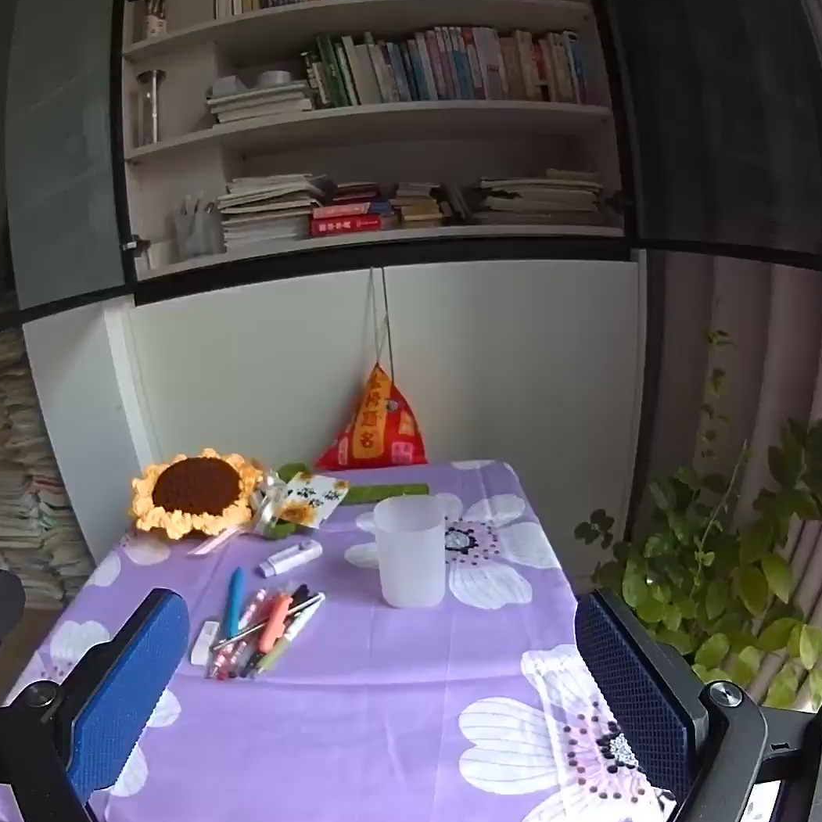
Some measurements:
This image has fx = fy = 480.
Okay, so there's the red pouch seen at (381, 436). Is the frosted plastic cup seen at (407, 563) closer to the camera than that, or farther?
closer
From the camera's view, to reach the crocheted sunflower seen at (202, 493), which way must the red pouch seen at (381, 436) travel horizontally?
left
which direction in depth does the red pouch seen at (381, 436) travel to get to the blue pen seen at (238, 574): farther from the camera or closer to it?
closer
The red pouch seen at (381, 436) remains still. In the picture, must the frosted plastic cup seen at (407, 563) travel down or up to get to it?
up
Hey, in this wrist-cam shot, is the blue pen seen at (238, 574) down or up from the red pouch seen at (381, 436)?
down
